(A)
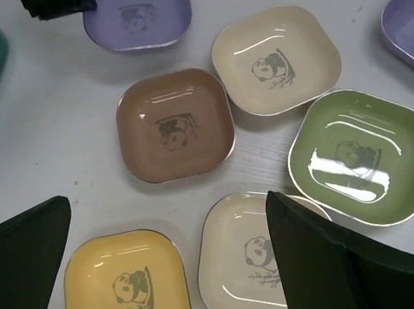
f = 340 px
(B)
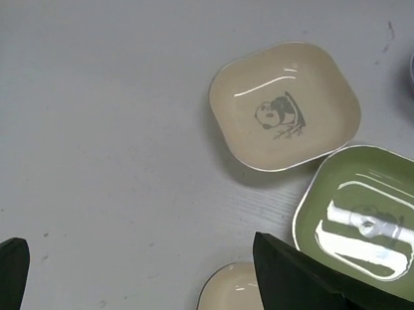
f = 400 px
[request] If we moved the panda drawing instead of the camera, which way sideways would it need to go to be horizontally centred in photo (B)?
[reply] left
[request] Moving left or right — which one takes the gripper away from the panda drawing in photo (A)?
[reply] right
